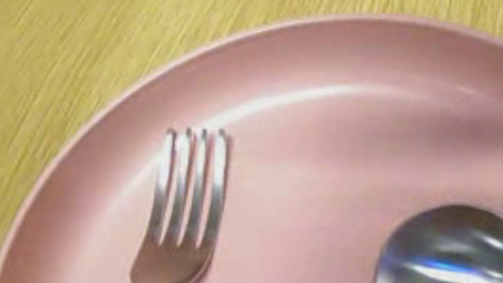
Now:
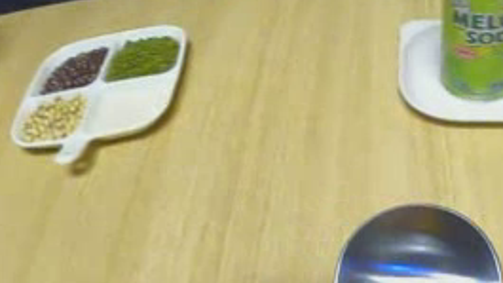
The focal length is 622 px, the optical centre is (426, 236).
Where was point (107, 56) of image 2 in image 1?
out of view
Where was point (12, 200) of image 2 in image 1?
out of view
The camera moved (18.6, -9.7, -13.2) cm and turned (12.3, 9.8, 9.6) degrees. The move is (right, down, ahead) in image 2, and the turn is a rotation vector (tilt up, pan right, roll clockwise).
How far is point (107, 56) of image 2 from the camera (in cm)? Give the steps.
Match in image 1: out of view, so can't triangulate
Estimated depth ≈ 53.1 cm
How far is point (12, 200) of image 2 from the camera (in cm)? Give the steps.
Match in image 1: out of view, so can't triangulate
Estimated depth ≈ 43.8 cm
